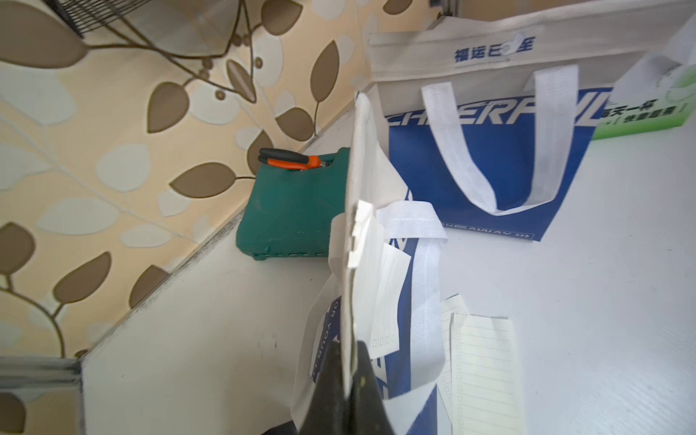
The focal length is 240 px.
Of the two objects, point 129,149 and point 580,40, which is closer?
point 580,40

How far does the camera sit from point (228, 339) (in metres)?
0.391

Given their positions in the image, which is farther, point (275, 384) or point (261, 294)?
point (261, 294)

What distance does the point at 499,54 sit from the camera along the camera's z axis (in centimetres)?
17.7

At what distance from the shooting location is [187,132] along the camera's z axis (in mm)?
419

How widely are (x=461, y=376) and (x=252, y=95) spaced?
52.8 cm

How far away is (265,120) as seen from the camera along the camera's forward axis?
1.630 ft

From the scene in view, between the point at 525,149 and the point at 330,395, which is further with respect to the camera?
the point at 525,149

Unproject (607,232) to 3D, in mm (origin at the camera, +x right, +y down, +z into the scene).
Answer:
(333, 19, 309)

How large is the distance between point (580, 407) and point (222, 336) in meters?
0.468

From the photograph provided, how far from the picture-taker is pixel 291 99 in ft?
1.677

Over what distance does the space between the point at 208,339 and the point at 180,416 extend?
98 millimetres

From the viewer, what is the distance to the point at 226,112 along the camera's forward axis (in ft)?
1.454

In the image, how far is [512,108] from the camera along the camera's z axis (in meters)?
0.222

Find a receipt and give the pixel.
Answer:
[379, 294]

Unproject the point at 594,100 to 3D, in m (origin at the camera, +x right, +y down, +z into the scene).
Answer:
(0.198, -0.087, 0.195)

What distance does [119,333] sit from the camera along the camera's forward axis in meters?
0.466

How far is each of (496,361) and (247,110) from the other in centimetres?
53.7
